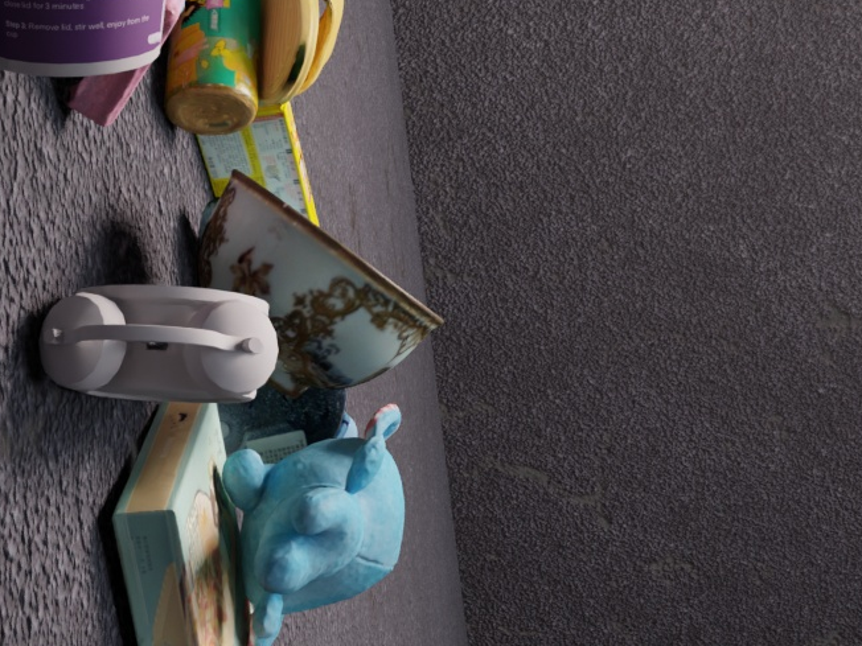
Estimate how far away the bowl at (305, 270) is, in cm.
74.8
